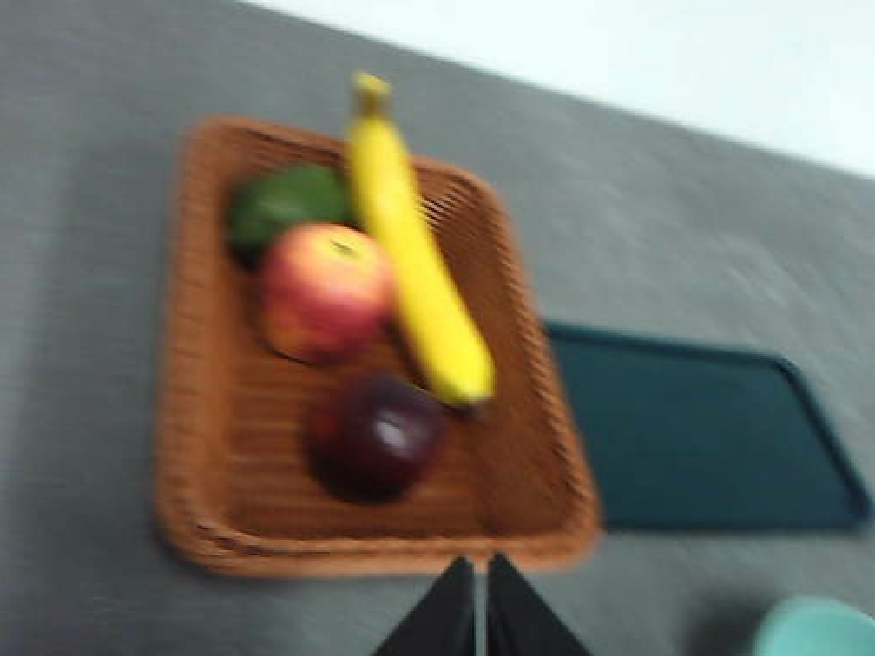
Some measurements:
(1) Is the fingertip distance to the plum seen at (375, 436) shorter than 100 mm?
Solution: No.
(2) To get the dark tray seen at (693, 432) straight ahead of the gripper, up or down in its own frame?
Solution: To aim directly at the dark tray seen at (693, 432), the end effector must shift, in its own frame, down.
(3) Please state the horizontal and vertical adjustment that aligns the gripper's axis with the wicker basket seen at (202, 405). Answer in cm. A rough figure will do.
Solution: You'd move 12 cm to the left and 5 cm down.
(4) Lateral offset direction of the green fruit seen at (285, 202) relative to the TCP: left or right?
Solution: Left!
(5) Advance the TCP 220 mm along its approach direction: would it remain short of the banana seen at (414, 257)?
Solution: Yes.
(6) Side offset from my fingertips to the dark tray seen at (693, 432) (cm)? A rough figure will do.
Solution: Maybe 14 cm to the right.
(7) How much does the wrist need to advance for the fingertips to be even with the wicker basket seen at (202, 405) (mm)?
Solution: 208 mm forward.
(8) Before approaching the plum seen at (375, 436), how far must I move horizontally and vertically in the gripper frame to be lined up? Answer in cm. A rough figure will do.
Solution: To line the gripper up with the plum seen at (375, 436) in its own frame, it should move 5 cm to the left and 7 cm down.
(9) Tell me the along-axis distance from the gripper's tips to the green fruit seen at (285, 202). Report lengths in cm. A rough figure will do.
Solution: 33 cm.
